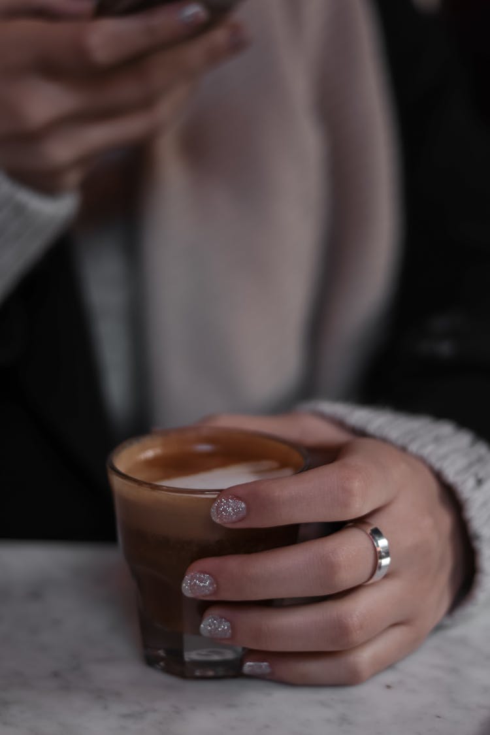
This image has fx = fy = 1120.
- Jaw opening for the coffee in glass?
- 88 millimetres
- Compute the real length of the silver band ring.
- 21 millimetres
- What's the z-distance of the coffee in glass from the camera?
- 382 millimetres
